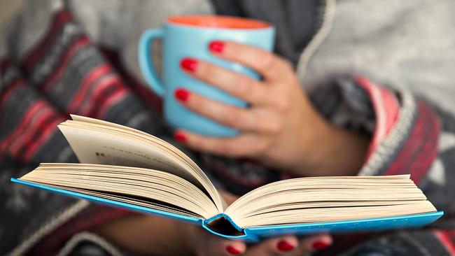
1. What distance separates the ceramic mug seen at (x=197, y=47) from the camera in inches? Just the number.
22
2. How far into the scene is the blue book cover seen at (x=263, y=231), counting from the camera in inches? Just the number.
16
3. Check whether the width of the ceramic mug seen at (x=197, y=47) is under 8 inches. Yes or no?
yes
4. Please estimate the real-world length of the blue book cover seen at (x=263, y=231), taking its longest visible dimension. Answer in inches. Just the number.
10
